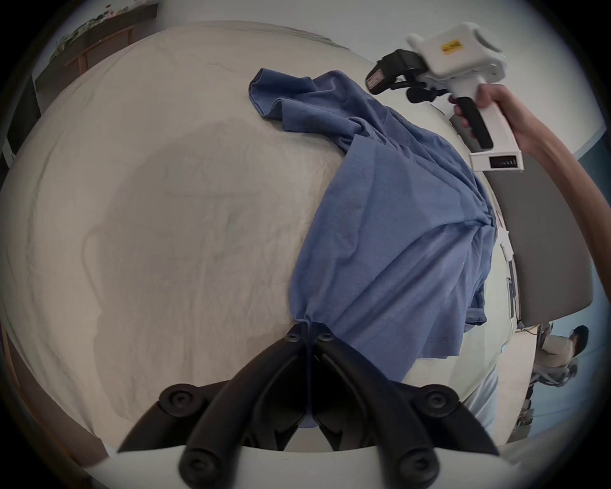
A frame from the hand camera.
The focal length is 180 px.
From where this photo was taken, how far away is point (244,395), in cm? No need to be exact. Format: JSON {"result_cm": 5}
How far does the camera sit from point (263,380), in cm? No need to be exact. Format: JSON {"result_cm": 6}
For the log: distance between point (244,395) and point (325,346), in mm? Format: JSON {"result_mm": 50}
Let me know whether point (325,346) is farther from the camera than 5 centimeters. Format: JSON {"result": true}
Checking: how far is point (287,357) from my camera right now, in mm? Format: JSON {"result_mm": 80}
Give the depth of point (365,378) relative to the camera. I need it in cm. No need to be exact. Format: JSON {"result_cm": 6}
